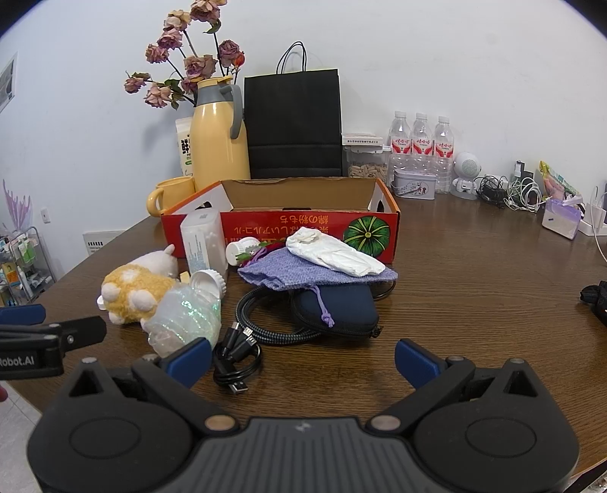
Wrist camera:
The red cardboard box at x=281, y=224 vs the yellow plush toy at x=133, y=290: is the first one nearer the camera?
No
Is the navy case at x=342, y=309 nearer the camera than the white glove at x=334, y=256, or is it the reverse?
The navy case, it seems.
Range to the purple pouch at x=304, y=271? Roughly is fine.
Maybe 0.23 meters.
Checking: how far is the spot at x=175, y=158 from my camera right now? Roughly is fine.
Somewhere near 0.84 meters.
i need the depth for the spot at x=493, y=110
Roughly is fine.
The spot at x=493, y=110 sits about 0.59 meters away.
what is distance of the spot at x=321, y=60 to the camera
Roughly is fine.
0.63 meters from the camera.
